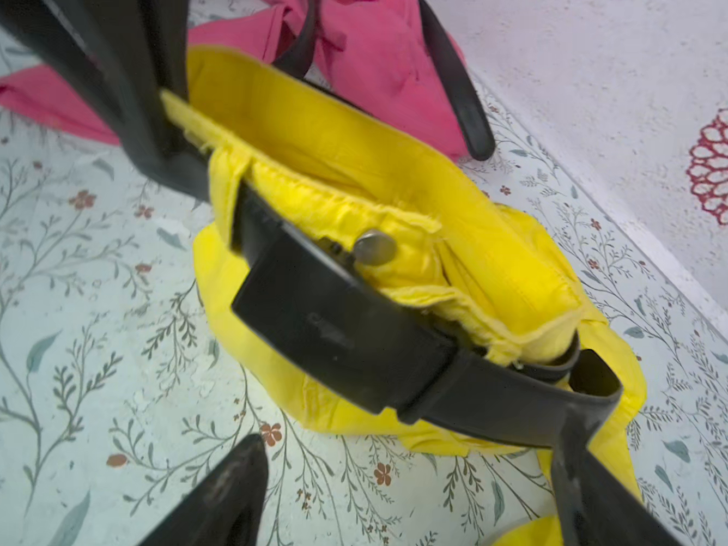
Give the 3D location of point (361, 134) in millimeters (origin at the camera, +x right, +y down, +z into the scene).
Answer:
(0, -91, 254)

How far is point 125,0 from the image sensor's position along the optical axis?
0.349ft

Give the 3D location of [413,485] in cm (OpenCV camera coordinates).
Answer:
(4.1, 15.1, 28.8)

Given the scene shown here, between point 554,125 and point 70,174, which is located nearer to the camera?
point 70,174

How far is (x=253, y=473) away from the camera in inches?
3.67

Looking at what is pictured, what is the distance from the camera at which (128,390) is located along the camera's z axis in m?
0.284

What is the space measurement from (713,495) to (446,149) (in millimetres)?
438

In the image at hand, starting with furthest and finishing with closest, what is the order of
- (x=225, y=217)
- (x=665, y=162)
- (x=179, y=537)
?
(x=665, y=162) → (x=225, y=217) → (x=179, y=537)

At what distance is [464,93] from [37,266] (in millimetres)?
439

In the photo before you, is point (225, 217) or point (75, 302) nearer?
point (225, 217)

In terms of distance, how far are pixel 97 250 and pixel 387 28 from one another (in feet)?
1.299

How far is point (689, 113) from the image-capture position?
41.6cm

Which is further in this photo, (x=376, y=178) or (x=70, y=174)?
(x=70, y=174)

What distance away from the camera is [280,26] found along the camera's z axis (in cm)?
45.7

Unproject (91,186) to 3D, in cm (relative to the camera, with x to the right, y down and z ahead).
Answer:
(-23.6, -7.3, 35.3)

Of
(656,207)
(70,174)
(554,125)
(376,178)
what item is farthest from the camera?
(554,125)

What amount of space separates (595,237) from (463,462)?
356mm

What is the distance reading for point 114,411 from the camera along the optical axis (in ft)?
0.908

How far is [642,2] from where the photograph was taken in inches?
16.33

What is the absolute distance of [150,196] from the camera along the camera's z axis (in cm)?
35.9

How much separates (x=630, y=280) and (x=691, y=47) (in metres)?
0.284

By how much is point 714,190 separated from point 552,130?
242 mm

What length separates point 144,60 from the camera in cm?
12.1
